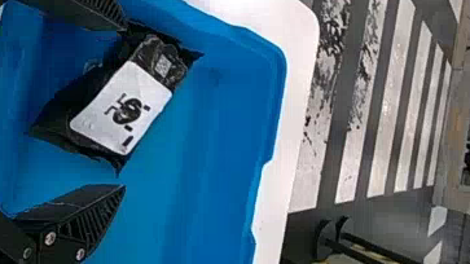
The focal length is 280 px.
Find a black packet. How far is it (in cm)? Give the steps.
Pixel: (99, 115)
Edge pixels: (73, 152), (156, 32)
Size in pixels = √((156 - 73)² + (152 - 32)²) = 146 px
Physical size ≈ 11.7 cm
Distance from the camera = focal length × physical size / size in pixels = 280 × 11.7 / 146 = 22.4 cm
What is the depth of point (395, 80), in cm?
307.2
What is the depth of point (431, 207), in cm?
512.4
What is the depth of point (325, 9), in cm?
192.4
